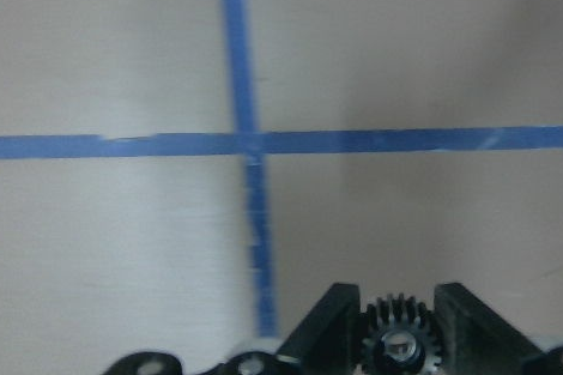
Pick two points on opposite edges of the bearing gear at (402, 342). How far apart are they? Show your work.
True span ≈ 2.1 cm
Edge pixels: (362, 342), (440, 342)
Span in the image = 440 - 362 = 78 px
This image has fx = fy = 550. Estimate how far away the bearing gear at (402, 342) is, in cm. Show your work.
Distance from the camera = focal length · true span / span in the image = 550 · 2.1 / 78 = 14.8 cm
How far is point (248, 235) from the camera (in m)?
0.268
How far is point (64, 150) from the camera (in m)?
0.260
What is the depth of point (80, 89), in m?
0.254
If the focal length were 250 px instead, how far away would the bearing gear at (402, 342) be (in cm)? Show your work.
Distance from the camera = focal length · true span / span in the image = 250 · 2.1 / 78 = 6.7 cm
